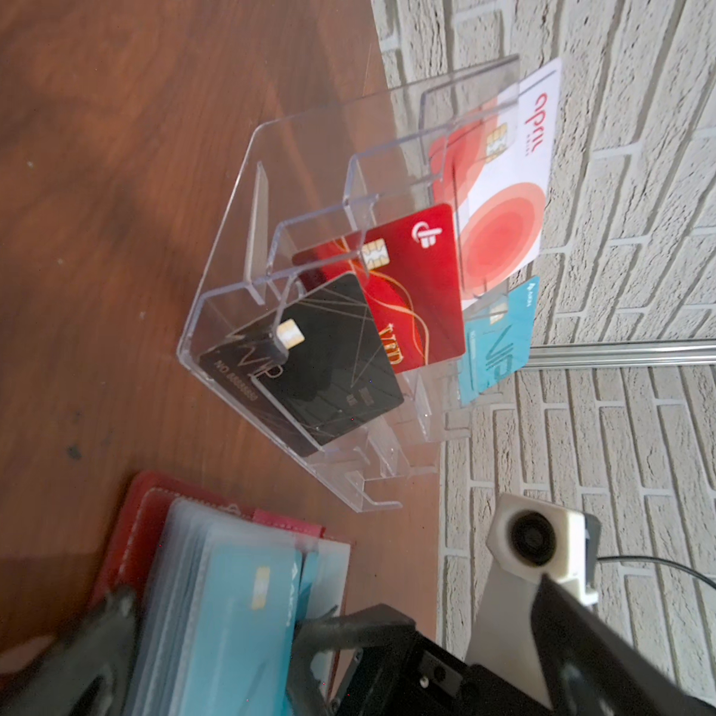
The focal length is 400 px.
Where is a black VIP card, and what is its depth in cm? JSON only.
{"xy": [332, 386], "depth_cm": 15.8}
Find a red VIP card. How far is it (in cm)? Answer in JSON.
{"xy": [404, 267], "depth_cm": 14.4}
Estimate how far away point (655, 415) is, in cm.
72.8
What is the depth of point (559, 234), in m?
0.570
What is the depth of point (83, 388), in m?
0.092
